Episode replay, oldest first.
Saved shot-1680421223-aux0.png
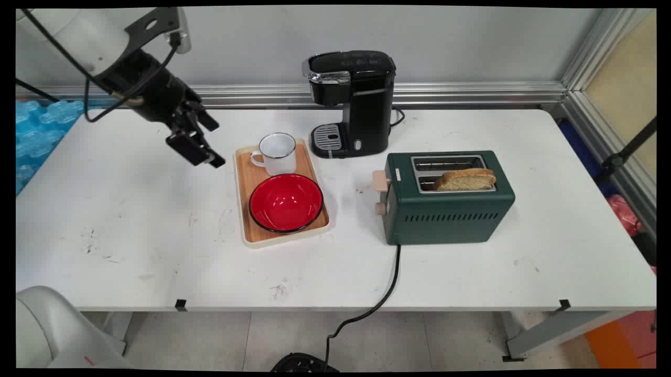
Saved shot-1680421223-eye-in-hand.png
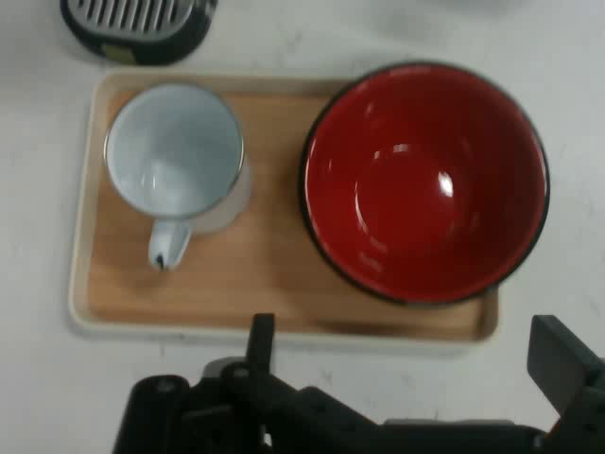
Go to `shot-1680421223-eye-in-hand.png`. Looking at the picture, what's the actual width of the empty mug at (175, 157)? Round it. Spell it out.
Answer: Eight centimetres.
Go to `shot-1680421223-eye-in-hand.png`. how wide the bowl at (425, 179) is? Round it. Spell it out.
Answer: Sixteen centimetres.
